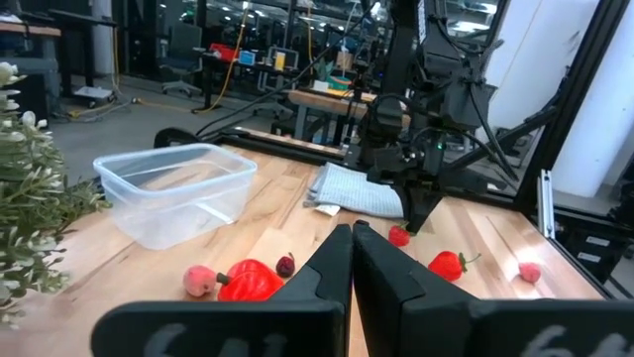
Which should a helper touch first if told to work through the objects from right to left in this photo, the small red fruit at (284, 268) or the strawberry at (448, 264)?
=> the strawberry
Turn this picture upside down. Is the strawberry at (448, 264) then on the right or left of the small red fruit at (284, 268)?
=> left
